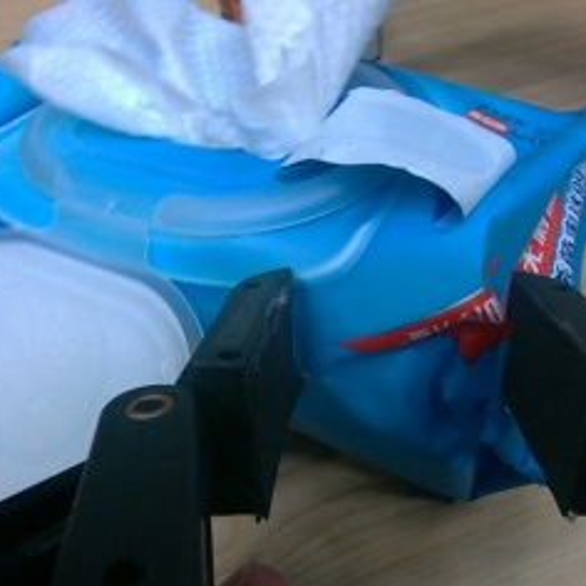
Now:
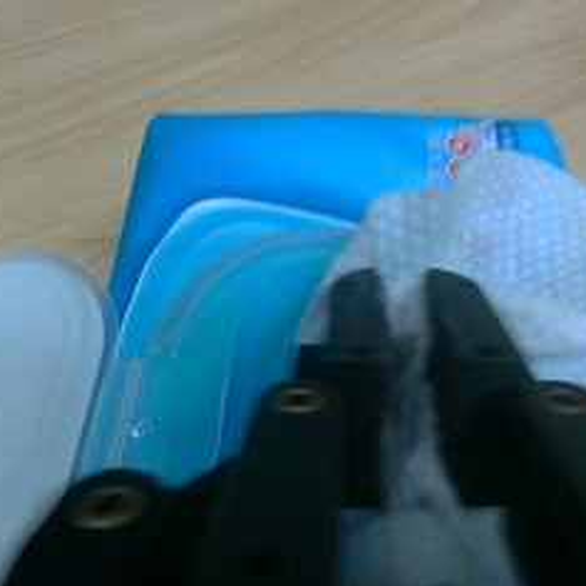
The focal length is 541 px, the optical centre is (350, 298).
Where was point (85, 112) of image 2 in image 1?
out of view
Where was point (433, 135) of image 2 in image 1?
out of view
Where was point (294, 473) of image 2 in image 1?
on the gripper
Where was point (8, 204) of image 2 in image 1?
out of view
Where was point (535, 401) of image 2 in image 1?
on the gripper
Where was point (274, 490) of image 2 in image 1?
on the gripper
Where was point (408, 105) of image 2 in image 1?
out of view
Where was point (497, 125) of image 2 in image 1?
out of view
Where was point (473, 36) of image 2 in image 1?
out of view
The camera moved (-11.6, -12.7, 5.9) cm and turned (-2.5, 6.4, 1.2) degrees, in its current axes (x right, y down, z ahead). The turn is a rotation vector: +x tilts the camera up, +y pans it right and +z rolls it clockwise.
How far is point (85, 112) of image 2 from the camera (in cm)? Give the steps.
Match in image 1: out of view, so can't triangulate
Depth by eye ≈ 23.7 cm
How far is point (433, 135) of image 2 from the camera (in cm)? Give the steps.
Match in image 1: out of view, so can't triangulate
Depth by eye ≈ 14.5 cm
